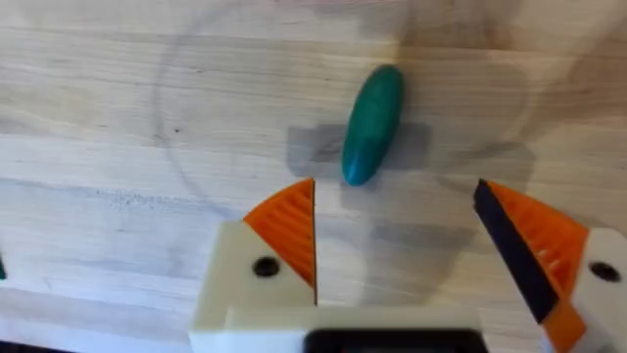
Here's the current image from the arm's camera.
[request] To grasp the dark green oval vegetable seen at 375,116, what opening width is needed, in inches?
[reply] About 1.3 in
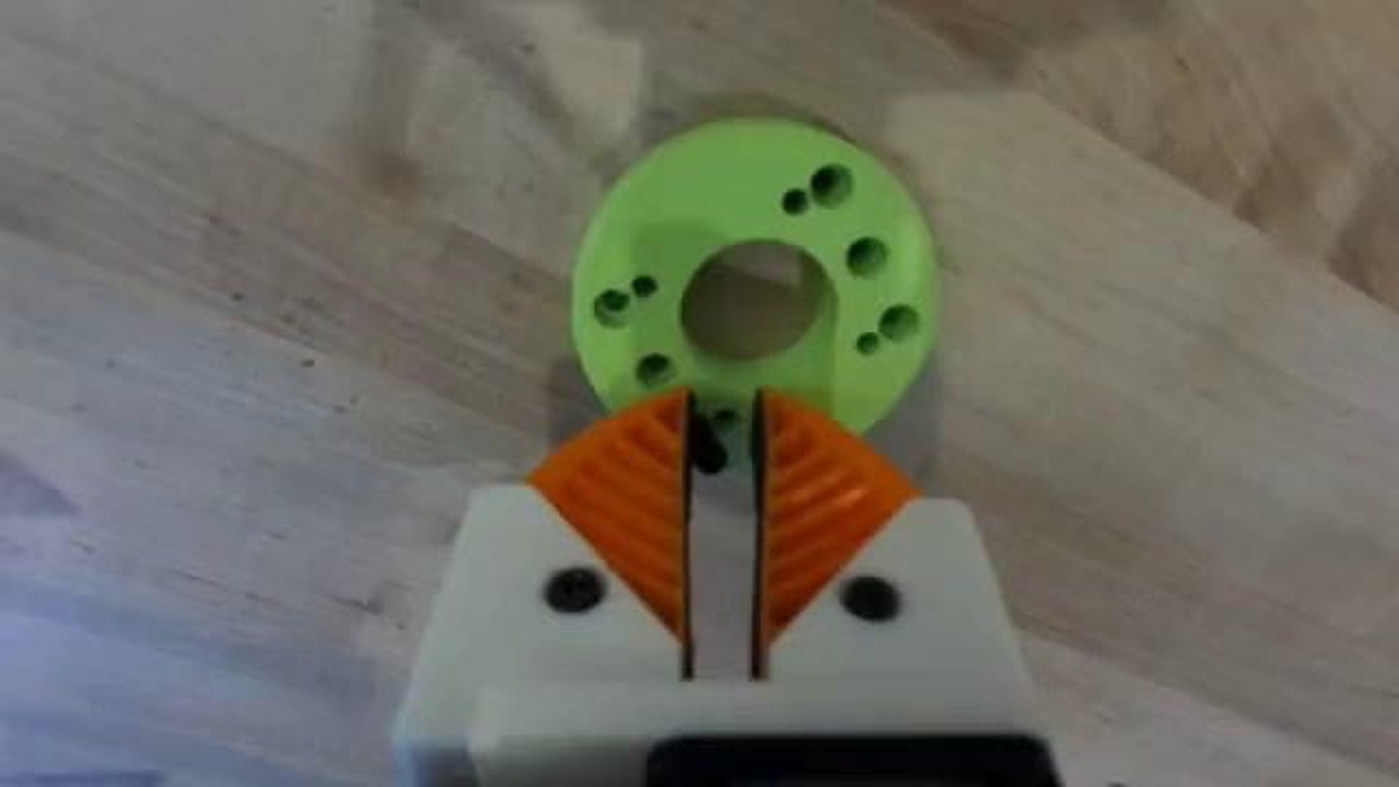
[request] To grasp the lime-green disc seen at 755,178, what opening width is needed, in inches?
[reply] About 3.5 in
